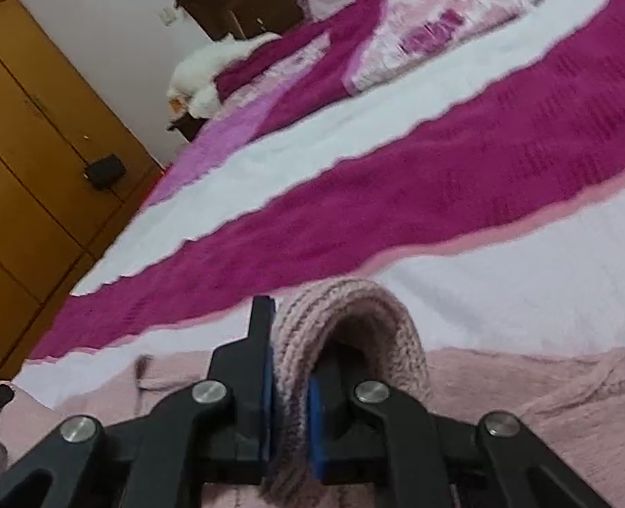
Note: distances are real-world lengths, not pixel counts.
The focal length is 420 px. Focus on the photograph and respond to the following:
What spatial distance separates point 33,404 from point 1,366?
1680 millimetres

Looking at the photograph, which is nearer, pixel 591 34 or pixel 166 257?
pixel 591 34

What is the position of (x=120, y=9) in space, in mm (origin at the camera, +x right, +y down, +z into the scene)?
(-1012, -1280, 1789)

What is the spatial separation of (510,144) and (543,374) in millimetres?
168

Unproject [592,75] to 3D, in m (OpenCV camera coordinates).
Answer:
(0.189, -0.109, 0.216)

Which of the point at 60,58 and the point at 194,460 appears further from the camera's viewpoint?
the point at 60,58

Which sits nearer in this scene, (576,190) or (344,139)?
(576,190)

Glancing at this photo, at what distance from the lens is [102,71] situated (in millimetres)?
2106

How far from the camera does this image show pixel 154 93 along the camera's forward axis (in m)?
2.147

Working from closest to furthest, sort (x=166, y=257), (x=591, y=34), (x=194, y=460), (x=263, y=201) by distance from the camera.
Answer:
(x=194, y=460) → (x=591, y=34) → (x=263, y=201) → (x=166, y=257)

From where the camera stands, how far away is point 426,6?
1.767 ft

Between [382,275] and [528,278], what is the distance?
0.301 feet

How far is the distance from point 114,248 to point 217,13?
1350 mm

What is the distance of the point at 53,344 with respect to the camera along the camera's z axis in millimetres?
641

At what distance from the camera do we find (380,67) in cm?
50.5

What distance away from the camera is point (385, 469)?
69 mm

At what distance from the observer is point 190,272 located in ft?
1.485

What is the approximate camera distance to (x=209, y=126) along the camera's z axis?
1.267 meters

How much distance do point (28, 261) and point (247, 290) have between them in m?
1.883

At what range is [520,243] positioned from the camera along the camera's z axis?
194mm

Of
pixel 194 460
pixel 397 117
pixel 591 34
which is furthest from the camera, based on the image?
pixel 397 117

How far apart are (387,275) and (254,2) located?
1.707 metres

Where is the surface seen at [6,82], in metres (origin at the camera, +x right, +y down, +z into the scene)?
(-1.672, -0.895, 1.712)
